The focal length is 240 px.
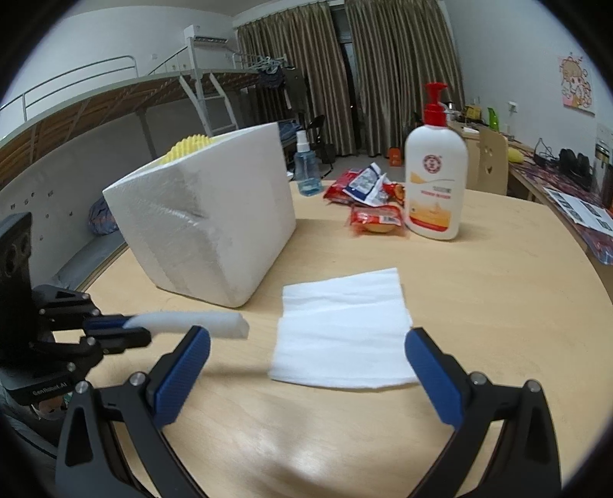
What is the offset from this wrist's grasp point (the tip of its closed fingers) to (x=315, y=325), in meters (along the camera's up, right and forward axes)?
(-0.021, 0.006, 0.075)

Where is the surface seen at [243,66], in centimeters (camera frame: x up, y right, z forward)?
(323.4, -104.4, 279.2)

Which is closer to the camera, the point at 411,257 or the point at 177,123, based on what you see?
the point at 411,257

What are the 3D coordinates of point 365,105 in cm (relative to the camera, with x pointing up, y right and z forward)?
(222.3, 84.4, 275.5)

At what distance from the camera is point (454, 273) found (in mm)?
224

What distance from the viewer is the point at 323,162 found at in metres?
3.106

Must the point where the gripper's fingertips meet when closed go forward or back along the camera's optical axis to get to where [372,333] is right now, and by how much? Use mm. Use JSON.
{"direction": "forward", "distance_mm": 56}

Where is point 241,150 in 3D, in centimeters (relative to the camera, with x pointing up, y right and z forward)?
(10.6, -6.3, 20.2)

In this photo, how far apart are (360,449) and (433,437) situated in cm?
5.2

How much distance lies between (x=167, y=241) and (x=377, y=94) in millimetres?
3520

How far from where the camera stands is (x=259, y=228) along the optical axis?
250 mm

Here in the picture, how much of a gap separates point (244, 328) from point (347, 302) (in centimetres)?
10.5

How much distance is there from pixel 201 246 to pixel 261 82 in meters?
2.889

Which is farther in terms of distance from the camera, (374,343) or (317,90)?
(317,90)

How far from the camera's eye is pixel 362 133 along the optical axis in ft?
10.707

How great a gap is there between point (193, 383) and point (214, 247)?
0.127m

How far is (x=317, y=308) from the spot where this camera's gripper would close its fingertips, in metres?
0.089

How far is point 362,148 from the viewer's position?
11.255 feet

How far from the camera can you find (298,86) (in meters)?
2.707

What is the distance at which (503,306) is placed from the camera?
0.174 meters

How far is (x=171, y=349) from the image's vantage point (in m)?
0.203

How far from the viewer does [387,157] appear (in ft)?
10.262

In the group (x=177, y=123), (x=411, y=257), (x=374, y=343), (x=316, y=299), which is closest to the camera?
(x=374, y=343)

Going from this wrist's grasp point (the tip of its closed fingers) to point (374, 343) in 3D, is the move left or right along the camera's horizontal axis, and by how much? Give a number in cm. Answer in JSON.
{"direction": "right", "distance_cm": 5.4}

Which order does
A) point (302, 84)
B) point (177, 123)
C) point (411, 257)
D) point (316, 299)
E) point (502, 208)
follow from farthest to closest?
point (302, 84), point (177, 123), point (502, 208), point (411, 257), point (316, 299)

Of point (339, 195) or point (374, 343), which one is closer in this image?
point (374, 343)

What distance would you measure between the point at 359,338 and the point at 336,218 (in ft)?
0.705
